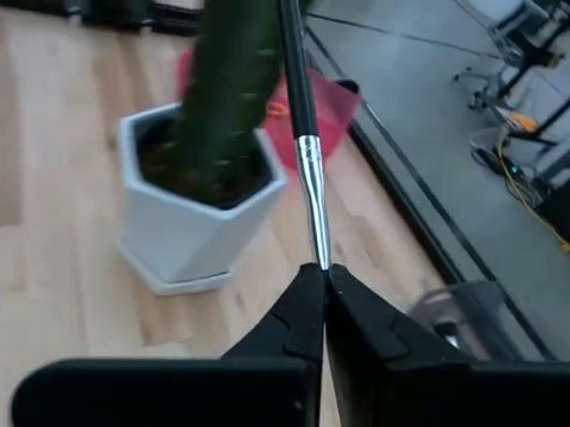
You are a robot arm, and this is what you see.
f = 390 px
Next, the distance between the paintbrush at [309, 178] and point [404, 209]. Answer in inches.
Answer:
20.4
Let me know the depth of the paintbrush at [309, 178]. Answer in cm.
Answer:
11.2
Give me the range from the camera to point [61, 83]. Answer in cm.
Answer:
51.6
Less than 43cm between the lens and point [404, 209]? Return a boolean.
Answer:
false
